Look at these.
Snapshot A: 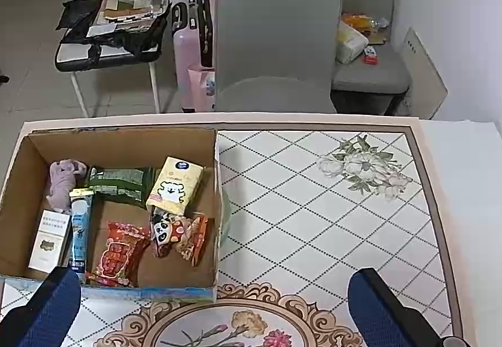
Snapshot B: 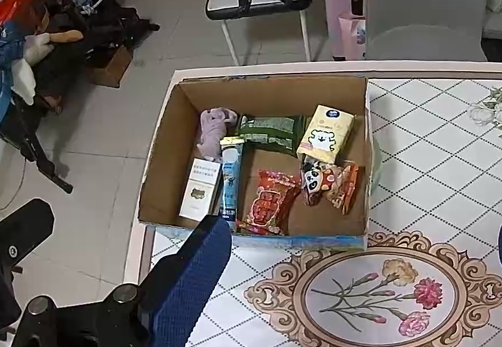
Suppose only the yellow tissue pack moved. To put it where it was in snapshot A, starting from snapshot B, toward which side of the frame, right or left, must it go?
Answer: left
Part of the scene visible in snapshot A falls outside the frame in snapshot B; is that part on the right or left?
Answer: right
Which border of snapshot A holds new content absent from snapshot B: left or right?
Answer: right
